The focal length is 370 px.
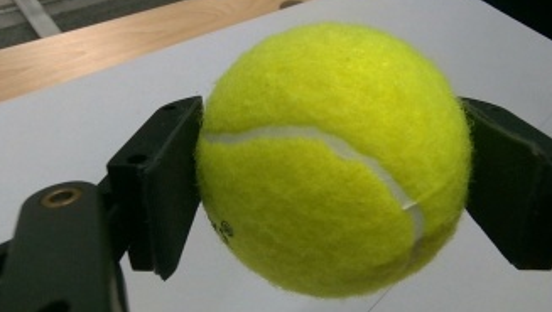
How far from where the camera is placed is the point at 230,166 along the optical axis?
84 mm

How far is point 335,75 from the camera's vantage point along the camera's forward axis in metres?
0.077

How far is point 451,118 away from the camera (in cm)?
8.1

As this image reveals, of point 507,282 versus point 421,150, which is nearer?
point 421,150

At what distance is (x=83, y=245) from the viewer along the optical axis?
6.4 centimetres

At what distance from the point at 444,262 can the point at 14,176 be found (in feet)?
1.021

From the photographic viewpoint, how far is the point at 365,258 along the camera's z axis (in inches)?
3.08

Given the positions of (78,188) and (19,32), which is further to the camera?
(19,32)

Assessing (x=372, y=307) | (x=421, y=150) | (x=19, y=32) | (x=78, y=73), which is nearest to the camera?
(x=421, y=150)

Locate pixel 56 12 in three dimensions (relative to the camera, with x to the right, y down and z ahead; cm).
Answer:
(-90.2, -59.3, 157.1)

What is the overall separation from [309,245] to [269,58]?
0.043 meters

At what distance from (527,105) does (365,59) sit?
40.1cm

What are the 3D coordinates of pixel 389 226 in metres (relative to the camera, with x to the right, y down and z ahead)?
(0.024, 0.015, 0.075)

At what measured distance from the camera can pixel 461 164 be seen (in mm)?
82

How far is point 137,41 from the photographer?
41.3cm

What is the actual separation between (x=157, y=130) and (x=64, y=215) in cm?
2.9

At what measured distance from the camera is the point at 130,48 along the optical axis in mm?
404

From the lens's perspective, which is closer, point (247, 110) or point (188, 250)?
point (247, 110)

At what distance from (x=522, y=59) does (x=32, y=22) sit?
162.2 centimetres

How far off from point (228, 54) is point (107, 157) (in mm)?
162

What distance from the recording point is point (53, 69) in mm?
371

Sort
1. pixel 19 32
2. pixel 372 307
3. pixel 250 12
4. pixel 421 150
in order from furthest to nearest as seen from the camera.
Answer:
1. pixel 19 32
2. pixel 250 12
3. pixel 372 307
4. pixel 421 150

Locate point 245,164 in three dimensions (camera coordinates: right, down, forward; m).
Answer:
(-0.006, 0.002, 0.081)
